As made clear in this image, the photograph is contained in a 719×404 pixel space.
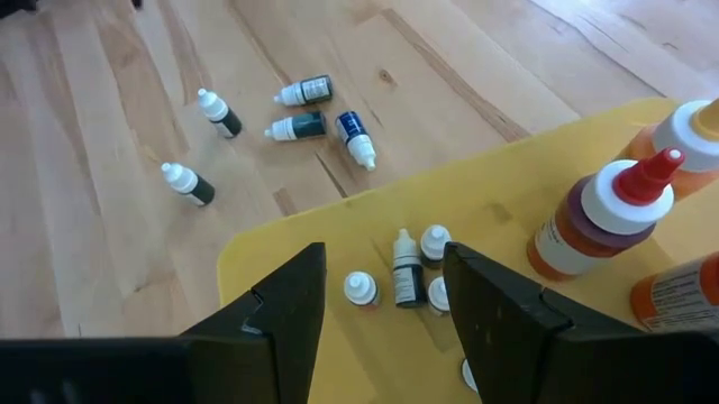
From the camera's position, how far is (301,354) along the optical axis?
76 millimetres

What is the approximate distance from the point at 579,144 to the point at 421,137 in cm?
10.8

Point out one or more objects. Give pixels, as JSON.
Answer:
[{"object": "yellow tray", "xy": [281, 253]}]

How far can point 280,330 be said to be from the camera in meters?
0.061

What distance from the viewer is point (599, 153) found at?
0.247m

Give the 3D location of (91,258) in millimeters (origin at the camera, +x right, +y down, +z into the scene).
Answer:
(-206, 46, 281)

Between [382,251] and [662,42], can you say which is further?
[662,42]

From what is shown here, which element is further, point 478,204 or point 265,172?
point 265,172

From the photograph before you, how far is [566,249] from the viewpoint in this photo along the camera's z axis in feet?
0.576

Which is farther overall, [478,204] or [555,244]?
[478,204]

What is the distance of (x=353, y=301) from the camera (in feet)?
0.660

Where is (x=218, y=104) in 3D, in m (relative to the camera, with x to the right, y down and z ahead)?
(-0.106, -0.072, 0.279)

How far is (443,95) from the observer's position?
0.287m

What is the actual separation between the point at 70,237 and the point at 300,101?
21.6cm

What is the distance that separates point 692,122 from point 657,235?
105 millimetres

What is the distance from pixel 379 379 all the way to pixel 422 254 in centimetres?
7.8

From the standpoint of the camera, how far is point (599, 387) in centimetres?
5.1

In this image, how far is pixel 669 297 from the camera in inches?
6.94
